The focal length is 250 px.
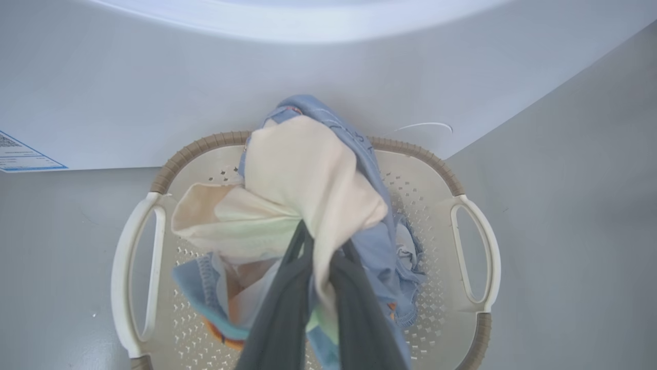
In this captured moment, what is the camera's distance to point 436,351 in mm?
228

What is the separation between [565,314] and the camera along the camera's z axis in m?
0.397

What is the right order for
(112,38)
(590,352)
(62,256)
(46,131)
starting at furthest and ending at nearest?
(590,352)
(62,256)
(46,131)
(112,38)

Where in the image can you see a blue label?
[20,154]

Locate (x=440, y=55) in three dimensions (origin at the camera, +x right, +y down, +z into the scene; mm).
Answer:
(85, -93, 188)

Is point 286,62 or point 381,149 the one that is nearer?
point 286,62

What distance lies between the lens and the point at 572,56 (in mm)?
204

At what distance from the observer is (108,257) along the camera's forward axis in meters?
0.281

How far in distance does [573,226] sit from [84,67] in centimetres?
70.4

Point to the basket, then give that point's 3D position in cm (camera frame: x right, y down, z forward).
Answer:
(462, 288), at (13.0, 10.5, 24.4)

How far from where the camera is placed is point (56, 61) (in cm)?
14.2

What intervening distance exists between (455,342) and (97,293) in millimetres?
371

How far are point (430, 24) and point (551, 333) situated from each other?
49.5cm

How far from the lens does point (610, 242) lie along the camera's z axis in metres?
0.473

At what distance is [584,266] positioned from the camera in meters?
0.437

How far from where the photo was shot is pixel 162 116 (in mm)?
213

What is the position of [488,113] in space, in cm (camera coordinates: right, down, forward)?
(19.0, -7.8, 29.6)

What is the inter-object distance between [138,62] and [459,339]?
1.080 feet

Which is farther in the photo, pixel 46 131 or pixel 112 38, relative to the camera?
pixel 46 131
